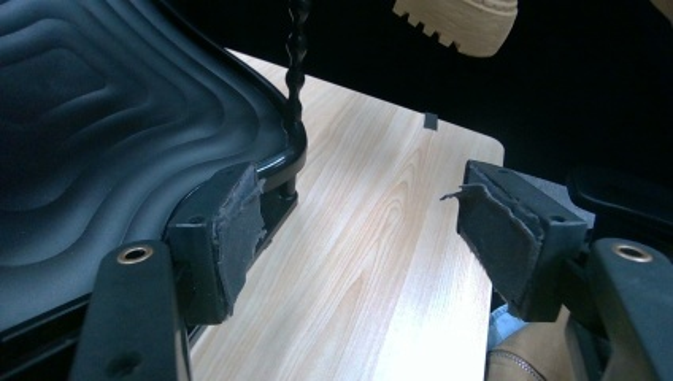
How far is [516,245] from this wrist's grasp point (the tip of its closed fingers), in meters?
0.05

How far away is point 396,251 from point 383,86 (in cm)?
80.0

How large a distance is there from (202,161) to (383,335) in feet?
0.66

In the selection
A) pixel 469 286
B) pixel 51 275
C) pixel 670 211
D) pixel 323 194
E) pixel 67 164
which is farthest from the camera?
pixel 670 211

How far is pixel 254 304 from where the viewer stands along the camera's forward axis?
11.51 inches

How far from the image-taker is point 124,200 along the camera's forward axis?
0.21 metres

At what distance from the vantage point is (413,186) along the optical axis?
42.8 cm

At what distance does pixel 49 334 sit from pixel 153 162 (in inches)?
7.34

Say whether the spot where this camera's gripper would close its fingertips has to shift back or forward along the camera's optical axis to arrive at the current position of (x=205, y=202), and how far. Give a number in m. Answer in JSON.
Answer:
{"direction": "back", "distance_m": 0.025}

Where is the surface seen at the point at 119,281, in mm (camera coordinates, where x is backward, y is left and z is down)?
(-63, 40, 17)

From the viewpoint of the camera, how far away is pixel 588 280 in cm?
6.8

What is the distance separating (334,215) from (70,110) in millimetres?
243

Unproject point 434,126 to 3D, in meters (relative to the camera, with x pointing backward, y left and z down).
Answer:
(-0.534, -0.151, -0.100)

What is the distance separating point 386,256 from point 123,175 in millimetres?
239

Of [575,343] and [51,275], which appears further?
[51,275]

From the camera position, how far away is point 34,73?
210mm

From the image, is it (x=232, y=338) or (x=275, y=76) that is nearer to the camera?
(x=232, y=338)

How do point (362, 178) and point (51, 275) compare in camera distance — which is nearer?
point (51, 275)

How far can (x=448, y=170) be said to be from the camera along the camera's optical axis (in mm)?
460

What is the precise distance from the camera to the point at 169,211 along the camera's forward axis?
8.54 inches

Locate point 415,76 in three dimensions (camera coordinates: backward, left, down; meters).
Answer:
(-0.980, -0.223, -0.324)

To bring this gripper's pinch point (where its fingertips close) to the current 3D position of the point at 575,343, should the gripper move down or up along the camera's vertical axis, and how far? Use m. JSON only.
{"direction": "down", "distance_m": 0.035}

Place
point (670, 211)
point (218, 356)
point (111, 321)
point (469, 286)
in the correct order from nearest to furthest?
point (111, 321) < point (218, 356) < point (469, 286) < point (670, 211)

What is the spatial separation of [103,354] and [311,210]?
32.7 cm

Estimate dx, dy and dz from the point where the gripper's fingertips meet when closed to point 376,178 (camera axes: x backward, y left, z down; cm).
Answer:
(-32.2, -4.5, -1.0)

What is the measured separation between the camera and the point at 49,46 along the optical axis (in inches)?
8.84

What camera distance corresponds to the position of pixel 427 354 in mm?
283
